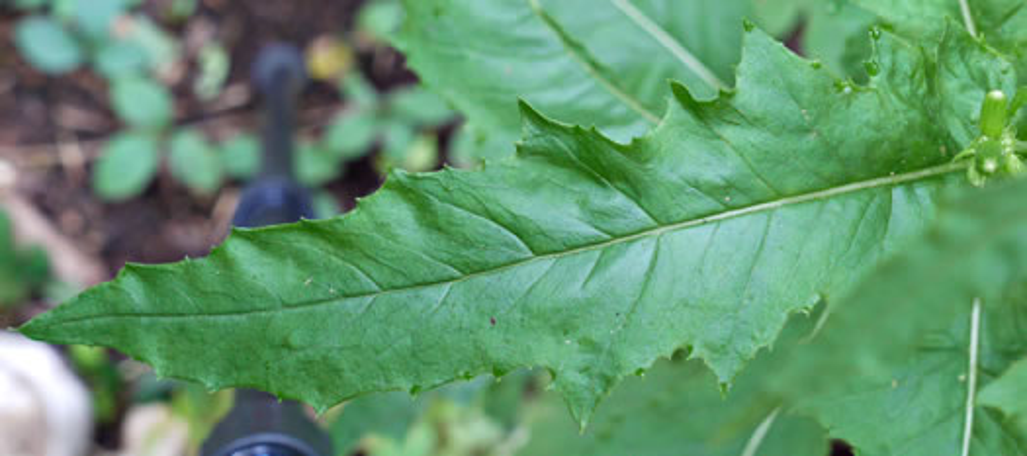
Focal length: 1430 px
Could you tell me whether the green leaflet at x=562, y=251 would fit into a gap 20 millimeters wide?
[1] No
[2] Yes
1
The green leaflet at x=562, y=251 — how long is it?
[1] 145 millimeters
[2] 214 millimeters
1
